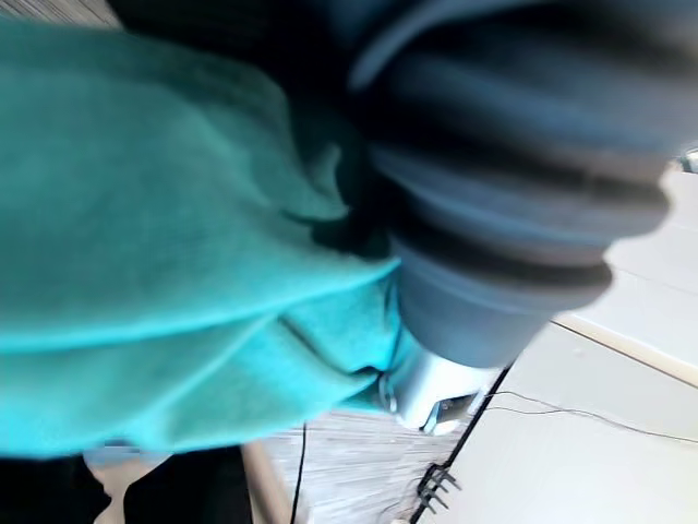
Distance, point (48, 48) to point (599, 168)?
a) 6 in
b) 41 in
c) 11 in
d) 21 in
a
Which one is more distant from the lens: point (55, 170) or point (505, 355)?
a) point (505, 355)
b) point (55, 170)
a
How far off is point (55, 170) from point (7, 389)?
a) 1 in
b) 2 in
b
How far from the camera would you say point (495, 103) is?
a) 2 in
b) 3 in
b
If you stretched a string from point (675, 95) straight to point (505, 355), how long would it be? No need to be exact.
3 in.
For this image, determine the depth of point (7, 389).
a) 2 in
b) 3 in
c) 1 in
b
